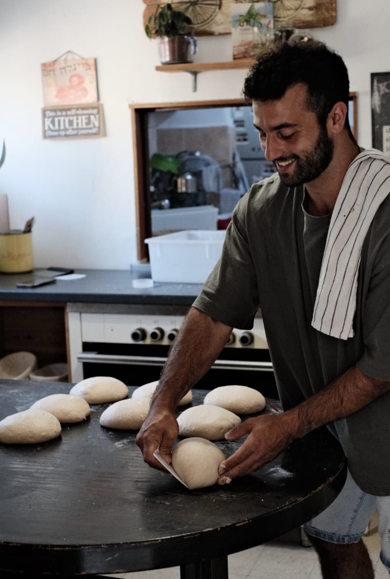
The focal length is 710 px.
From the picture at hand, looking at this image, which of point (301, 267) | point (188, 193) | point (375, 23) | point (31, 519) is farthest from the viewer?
point (188, 193)

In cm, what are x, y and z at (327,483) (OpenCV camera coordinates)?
(25, 37, 135)

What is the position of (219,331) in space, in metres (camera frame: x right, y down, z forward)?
(0.06, 0.11, 1.80)

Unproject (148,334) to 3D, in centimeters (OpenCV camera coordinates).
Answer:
(-19, 18, 286)

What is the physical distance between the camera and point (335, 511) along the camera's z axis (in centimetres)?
179

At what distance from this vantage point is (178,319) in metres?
2.81

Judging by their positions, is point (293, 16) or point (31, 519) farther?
point (293, 16)

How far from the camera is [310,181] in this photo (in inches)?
62.4

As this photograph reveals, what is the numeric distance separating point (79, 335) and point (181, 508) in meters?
1.74

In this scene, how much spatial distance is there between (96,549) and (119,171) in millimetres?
2515

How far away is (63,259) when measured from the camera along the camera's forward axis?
3607mm

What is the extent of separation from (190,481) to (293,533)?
1512 millimetres

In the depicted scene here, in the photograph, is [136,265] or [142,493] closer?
[142,493]

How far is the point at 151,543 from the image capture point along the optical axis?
1146 mm

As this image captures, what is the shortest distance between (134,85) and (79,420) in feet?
6.79

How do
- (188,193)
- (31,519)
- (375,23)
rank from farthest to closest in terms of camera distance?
1. (188,193)
2. (375,23)
3. (31,519)

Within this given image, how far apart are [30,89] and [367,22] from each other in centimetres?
163

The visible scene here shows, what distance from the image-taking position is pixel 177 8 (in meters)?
3.17

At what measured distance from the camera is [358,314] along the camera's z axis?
1568 millimetres

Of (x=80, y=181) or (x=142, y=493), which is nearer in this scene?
(x=142, y=493)

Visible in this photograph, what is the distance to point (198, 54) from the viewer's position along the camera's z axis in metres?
3.21

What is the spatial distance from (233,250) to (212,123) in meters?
1.74

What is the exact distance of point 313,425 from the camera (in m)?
1.50
